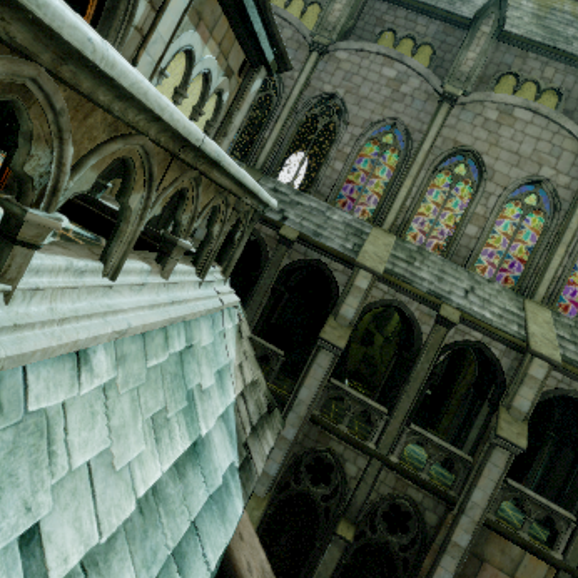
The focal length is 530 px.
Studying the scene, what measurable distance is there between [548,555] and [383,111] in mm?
16169

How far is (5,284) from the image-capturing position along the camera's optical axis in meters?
2.16

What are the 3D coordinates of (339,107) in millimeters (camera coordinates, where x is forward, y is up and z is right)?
(22639, 7965, 2197)

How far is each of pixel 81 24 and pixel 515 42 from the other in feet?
91.4

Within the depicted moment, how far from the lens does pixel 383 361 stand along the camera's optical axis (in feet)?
119

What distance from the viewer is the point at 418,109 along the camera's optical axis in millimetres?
22093

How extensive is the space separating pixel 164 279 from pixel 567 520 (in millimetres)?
18850

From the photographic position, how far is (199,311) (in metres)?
4.81

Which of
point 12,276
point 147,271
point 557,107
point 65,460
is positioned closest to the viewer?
point 12,276

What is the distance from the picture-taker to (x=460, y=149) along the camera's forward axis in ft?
72.2

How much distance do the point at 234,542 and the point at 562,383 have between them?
17.1 metres

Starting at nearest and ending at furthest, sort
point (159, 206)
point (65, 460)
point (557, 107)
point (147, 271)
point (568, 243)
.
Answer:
point (65, 460) → point (159, 206) → point (147, 271) → point (568, 243) → point (557, 107)

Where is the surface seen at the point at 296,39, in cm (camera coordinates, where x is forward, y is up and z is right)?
(2254, 1122, 35)

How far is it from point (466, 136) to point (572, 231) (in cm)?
521

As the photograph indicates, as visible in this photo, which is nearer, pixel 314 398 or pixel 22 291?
pixel 22 291

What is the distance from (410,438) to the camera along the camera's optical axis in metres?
19.5

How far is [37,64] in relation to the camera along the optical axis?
5.38ft

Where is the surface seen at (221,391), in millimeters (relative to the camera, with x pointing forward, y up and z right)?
(5252, -920, -663)

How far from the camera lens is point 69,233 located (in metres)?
5.19

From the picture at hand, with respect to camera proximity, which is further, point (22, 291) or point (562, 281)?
point (562, 281)

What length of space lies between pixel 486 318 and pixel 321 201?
755cm

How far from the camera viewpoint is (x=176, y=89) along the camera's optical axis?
781 centimetres

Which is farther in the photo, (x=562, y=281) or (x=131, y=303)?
(x=562, y=281)
